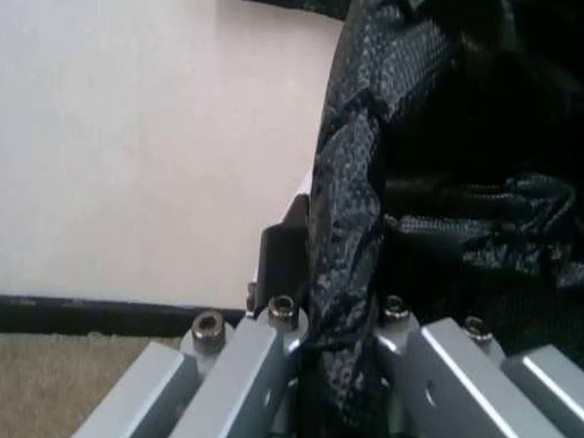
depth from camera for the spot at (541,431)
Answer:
6.2cm
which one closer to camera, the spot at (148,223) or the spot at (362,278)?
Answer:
the spot at (362,278)
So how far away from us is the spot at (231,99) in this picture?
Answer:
42.0cm
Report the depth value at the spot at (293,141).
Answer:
45.6cm
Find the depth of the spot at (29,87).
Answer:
38.0cm
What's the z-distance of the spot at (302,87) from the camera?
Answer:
42.5cm
